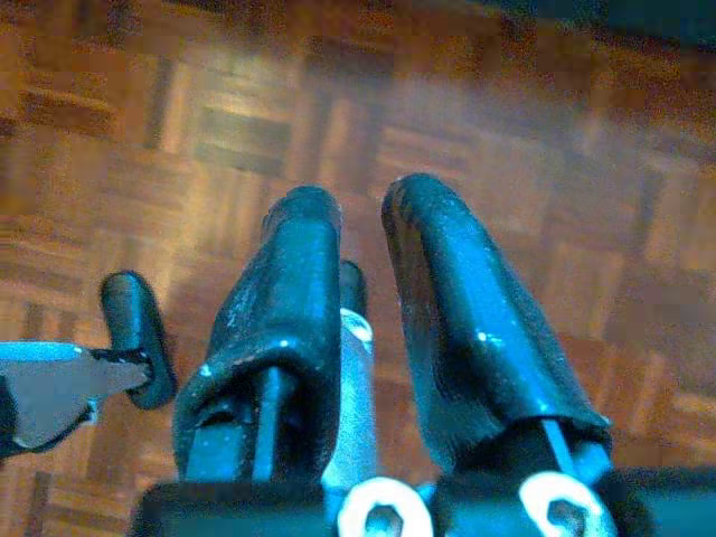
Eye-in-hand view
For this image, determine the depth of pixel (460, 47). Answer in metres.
0.633

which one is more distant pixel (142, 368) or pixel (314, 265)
pixel (142, 368)

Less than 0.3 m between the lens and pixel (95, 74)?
no

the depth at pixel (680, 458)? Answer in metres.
0.695

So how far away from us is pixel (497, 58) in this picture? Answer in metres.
0.634

